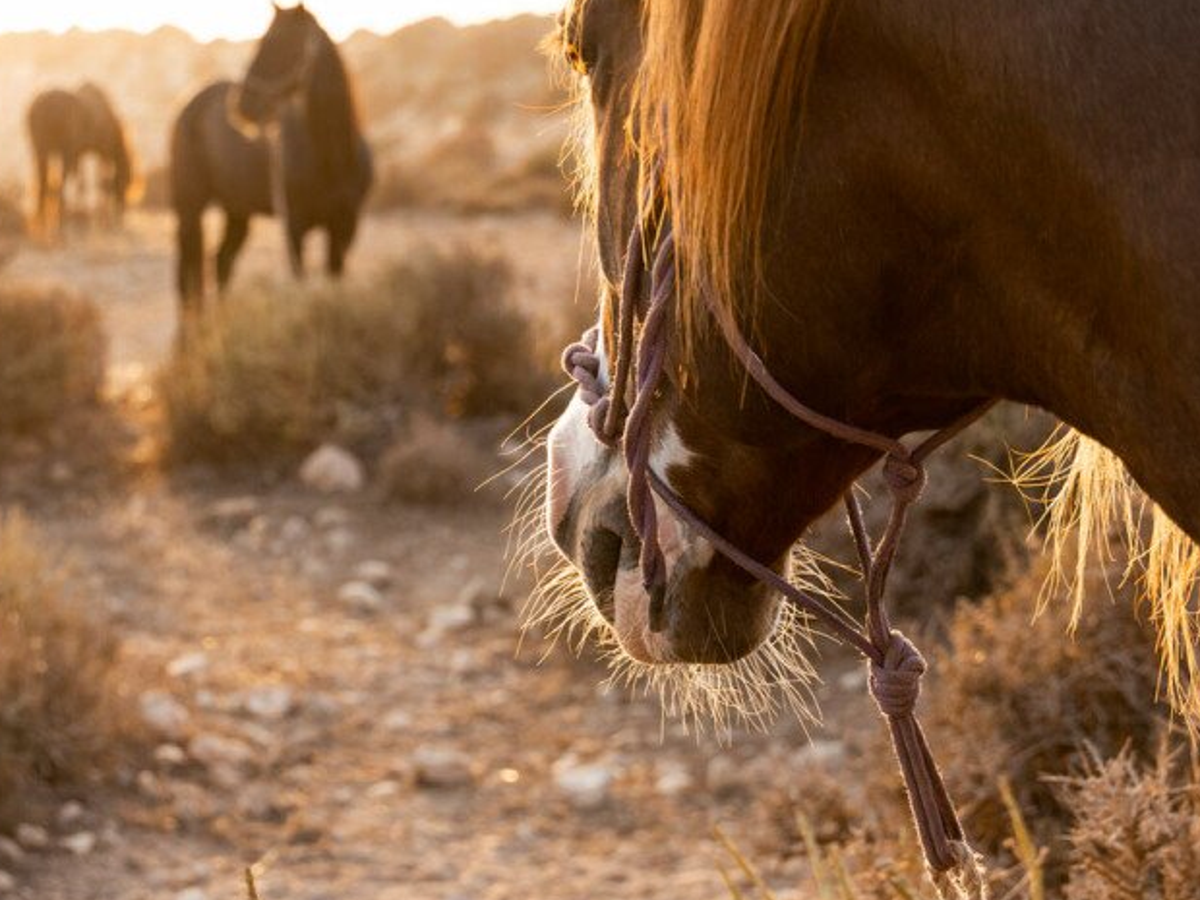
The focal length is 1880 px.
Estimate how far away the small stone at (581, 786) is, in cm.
502.7
